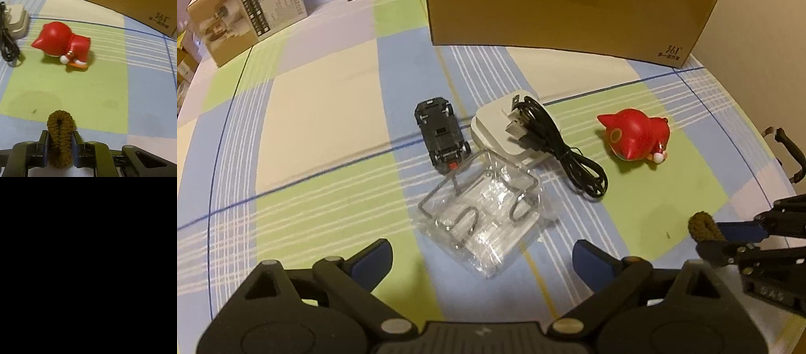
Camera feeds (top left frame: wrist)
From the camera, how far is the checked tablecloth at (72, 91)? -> 19.7cm.
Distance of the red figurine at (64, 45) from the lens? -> 19.4cm.
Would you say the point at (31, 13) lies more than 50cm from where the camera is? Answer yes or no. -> No.
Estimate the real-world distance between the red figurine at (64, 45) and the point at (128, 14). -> 15.4cm.
